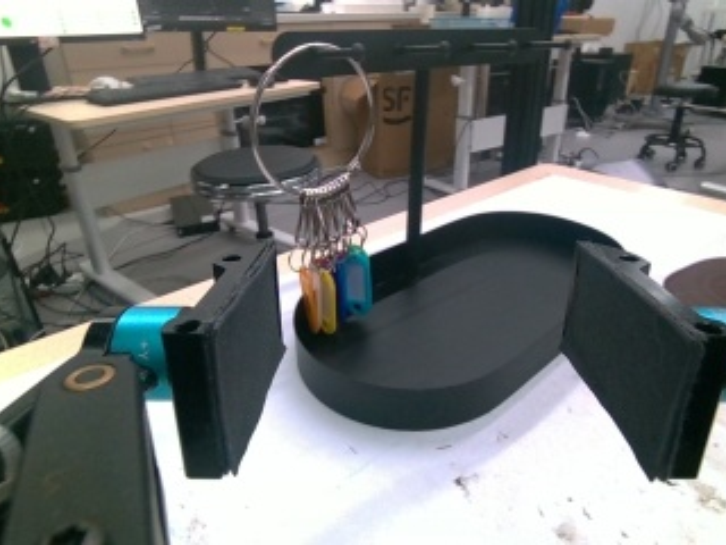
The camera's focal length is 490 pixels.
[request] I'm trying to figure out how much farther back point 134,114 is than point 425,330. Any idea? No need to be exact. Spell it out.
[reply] eighty-six centimetres
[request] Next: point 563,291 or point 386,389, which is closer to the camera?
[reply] point 386,389
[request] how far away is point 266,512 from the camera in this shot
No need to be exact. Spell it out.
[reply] twenty-three centimetres
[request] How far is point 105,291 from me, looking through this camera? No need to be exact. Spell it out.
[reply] one hundred sixty-eight centimetres
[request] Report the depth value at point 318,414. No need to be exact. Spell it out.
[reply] twenty-nine centimetres
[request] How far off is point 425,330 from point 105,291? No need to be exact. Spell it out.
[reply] one hundred sixty centimetres
